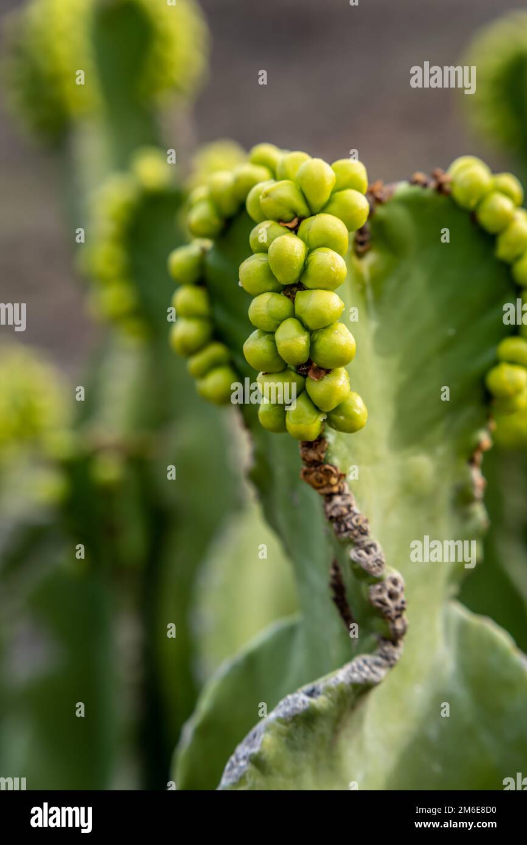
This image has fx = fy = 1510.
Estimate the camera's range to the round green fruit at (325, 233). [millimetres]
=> 247
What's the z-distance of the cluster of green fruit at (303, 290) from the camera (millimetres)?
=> 248
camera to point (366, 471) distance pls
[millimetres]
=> 275
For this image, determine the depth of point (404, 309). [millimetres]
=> 282
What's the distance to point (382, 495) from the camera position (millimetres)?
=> 280
